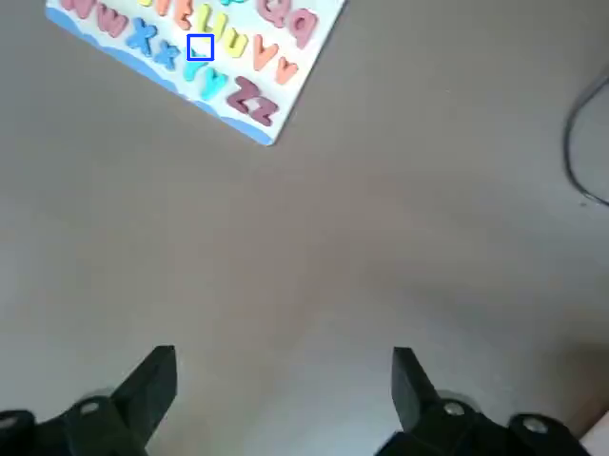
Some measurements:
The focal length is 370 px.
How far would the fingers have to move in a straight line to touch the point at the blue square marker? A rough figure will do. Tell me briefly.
I estimate 36 centimeters.

